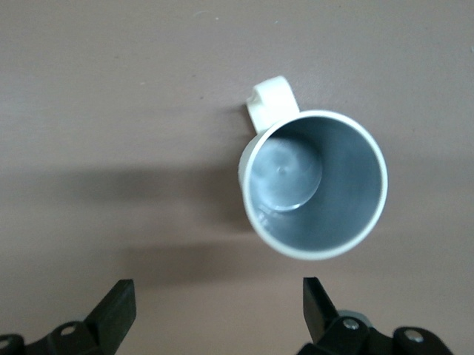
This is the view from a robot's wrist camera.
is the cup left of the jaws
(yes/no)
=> No
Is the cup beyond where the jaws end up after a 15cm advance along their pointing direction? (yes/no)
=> No
